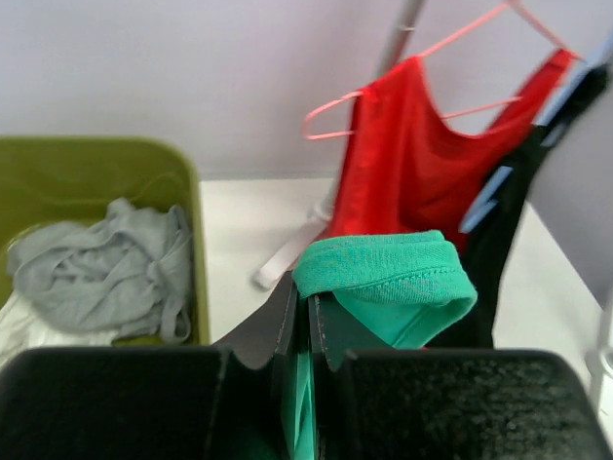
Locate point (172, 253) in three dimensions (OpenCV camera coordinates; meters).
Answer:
(-0.161, 0.029, 0.460)

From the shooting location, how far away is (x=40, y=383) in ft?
0.105

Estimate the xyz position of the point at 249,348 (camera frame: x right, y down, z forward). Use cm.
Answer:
(-1.2, 2.4, 7.6)

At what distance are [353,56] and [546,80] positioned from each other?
0.861 ft

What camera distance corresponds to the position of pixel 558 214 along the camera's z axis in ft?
2.682

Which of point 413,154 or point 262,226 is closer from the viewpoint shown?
point 413,154

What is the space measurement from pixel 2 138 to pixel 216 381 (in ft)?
1.729

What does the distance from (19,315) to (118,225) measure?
0.468 feet

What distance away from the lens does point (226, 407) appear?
3.9 cm

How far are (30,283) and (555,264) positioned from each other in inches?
32.99

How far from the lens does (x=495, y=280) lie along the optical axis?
0.456 metres

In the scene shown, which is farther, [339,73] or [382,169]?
[339,73]

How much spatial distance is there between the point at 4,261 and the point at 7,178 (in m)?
0.108

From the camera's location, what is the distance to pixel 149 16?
47.3cm

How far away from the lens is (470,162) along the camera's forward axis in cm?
46.8

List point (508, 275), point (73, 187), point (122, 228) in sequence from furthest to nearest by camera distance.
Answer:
point (508, 275)
point (73, 187)
point (122, 228)

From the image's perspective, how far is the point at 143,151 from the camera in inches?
18.82

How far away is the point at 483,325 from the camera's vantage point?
0.451m

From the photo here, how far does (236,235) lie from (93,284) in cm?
23.6

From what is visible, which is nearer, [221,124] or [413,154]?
[413,154]

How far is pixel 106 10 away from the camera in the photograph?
458 millimetres

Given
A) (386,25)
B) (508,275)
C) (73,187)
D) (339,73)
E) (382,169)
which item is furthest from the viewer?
(508,275)

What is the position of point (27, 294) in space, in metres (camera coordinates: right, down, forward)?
(-0.304, 0.071, 0.413)
